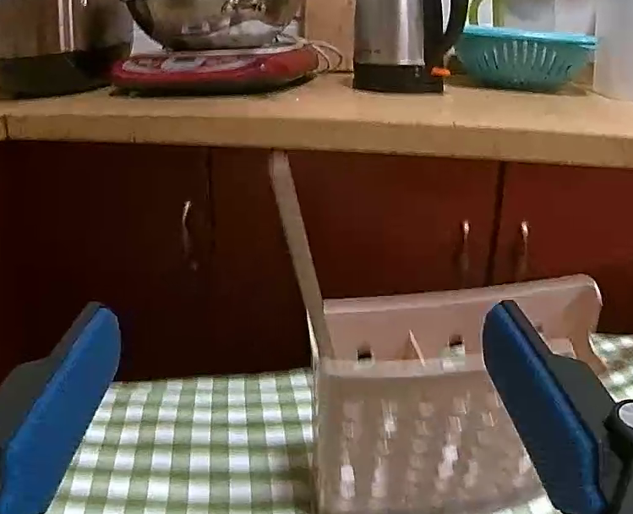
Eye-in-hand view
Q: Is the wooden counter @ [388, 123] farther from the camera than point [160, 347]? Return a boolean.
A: False
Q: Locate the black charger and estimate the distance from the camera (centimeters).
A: No black charger in this image.
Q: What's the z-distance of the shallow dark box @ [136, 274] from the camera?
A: Not found.
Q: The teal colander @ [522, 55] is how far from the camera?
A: 76.5 centimetres.
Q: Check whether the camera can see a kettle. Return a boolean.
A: True
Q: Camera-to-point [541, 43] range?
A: 73.5 centimetres.
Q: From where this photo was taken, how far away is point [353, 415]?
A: 25.8 centimetres.
